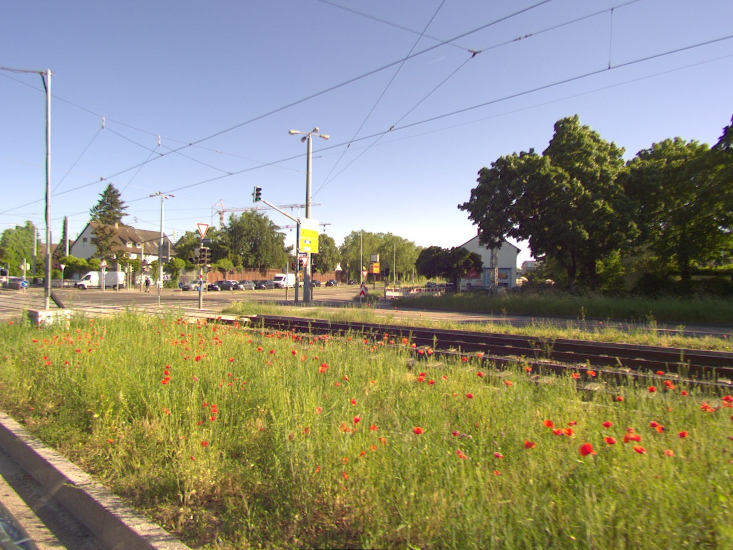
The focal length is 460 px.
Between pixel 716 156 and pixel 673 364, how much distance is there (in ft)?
105

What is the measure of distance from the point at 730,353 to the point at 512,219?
68.5 ft

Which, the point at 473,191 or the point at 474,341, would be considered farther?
the point at 473,191

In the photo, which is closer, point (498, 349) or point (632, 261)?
point (498, 349)

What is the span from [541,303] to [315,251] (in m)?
16.8

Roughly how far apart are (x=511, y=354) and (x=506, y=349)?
214mm

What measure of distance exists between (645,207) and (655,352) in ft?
88.8

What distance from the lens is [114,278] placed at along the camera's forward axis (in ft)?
196

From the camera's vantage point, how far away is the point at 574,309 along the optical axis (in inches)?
942

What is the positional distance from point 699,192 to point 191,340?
3355cm

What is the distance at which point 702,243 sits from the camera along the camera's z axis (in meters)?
32.5

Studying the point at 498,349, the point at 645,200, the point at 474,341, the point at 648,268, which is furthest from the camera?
the point at 648,268

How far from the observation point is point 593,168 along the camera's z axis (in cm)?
2827

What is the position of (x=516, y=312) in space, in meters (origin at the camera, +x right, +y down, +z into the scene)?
(8.49, 2.05, 26.28)

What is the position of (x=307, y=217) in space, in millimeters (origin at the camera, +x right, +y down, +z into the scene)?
(-4523, -4223, 34722)

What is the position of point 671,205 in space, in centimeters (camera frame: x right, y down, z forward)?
(2110, -466, 3259)

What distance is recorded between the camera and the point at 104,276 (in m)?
59.1

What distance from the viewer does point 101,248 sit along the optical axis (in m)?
70.5

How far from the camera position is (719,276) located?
3488 cm

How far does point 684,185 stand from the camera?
3196cm

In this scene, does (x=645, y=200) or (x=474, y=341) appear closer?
(x=474, y=341)

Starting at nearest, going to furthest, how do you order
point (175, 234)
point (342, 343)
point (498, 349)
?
point (498, 349)
point (342, 343)
point (175, 234)

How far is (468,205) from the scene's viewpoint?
3205 centimetres
